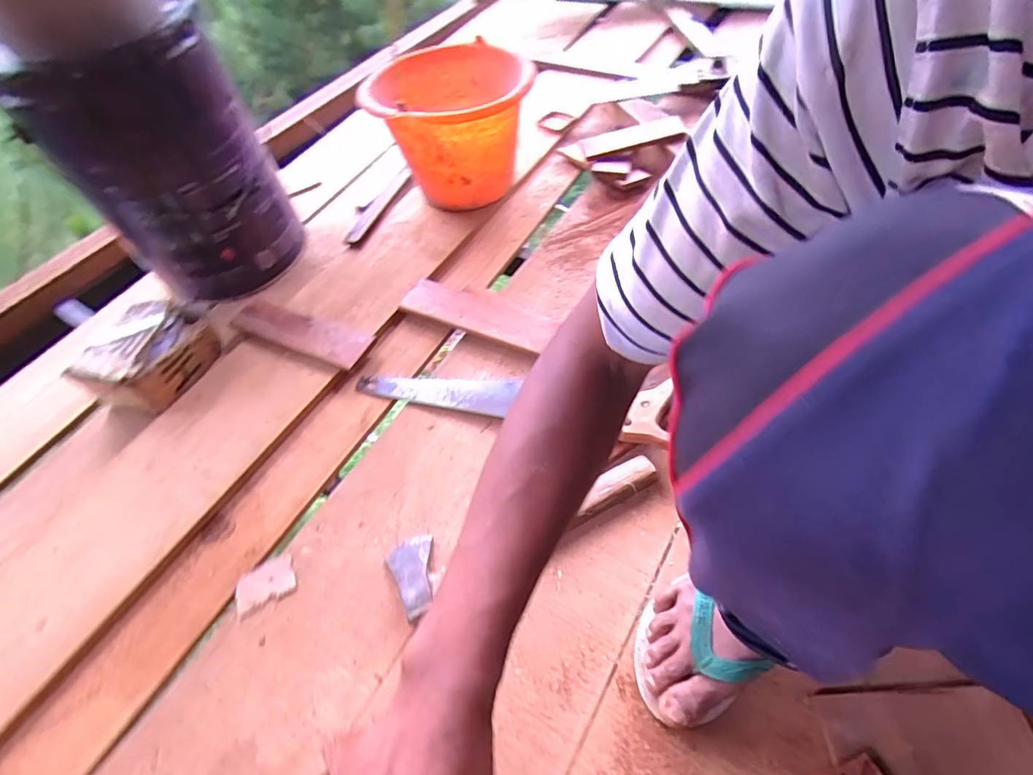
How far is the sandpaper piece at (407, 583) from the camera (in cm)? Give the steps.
Edges: (413, 536), (413, 623)
True span ≈ 9.6 cm
Apparent span = 623 − 536 = 87 px
Focal length ≈ 490 px
Depth = focal length × true span ÷ apparent span = 490 × 9.6 ÷ 87 = 54.1 cm
